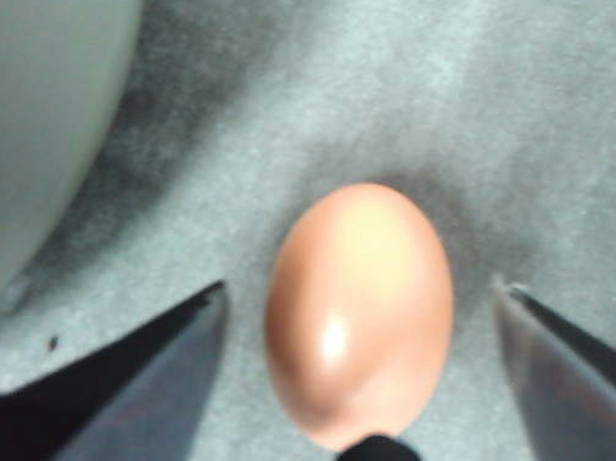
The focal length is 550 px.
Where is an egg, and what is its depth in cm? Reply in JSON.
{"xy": [359, 303], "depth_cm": 11.0}
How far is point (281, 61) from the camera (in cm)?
15.5
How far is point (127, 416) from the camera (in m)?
0.084
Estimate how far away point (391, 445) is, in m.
0.085
